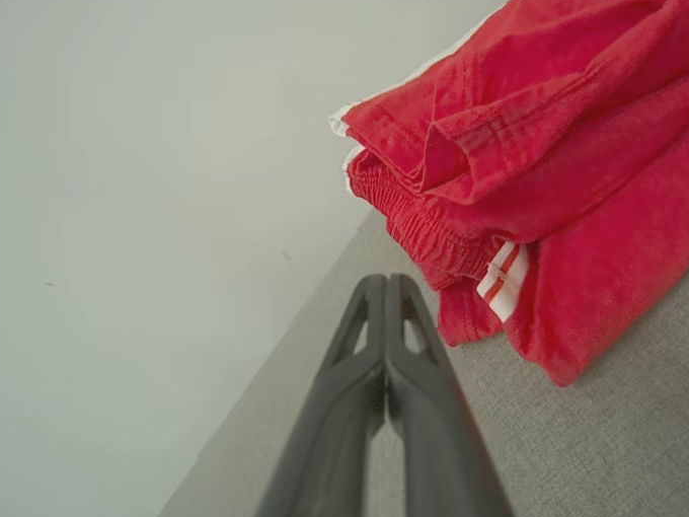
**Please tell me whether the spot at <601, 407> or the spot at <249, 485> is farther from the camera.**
the spot at <249, 485>

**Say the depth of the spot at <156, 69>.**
54.9 centimetres

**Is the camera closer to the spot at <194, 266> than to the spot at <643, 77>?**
no

